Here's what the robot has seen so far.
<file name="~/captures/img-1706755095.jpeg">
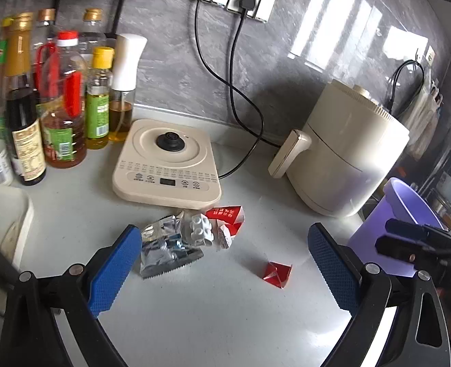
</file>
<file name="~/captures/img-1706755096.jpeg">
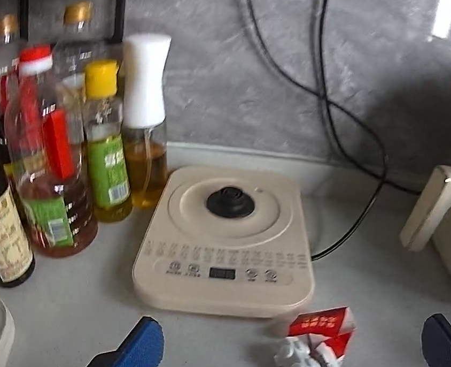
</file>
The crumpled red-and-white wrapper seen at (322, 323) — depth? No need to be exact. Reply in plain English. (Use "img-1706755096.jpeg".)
That's 25 centimetres.

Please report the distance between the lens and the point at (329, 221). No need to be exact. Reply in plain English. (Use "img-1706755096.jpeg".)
That's 41 centimetres.

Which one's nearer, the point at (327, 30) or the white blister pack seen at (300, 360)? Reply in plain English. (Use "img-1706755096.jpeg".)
Should be the white blister pack seen at (300, 360).

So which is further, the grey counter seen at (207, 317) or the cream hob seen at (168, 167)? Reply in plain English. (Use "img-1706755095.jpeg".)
Farther: the cream hob

